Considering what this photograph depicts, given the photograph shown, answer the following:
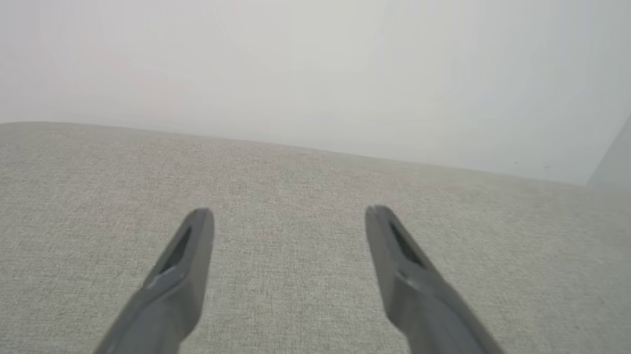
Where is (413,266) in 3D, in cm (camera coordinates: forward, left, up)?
(8.4, -2.1, -1.9)

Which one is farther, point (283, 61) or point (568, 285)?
point (283, 61)

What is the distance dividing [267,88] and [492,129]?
1.365ft

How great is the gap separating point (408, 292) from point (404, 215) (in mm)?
297

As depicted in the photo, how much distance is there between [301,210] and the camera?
35.0 cm

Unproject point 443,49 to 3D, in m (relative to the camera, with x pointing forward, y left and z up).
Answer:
(0.619, -0.204, 0.207)

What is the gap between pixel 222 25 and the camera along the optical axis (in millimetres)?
553

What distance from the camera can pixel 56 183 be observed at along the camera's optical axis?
333 millimetres

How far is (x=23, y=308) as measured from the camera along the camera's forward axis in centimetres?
22.3

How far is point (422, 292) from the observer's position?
7.7 cm

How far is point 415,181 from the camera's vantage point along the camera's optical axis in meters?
0.442

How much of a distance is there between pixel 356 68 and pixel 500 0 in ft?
0.786

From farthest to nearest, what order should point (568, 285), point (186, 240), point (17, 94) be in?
point (17, 94), point (568, 285), point (186, 240)

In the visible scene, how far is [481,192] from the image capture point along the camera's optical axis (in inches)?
17.60

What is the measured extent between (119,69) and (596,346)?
64.2 centimetres

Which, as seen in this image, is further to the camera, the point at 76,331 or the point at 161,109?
the point at 161,109

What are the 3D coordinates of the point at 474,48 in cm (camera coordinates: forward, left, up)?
(62.5, -25.6, 20.9)

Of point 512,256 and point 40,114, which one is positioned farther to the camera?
point 40,114

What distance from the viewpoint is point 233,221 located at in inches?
12.63

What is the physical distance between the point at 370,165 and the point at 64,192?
317 millimetres

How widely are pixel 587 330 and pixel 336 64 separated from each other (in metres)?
0.464

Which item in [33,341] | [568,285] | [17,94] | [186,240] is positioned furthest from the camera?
[17,94]

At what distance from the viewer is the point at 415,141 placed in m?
0.705
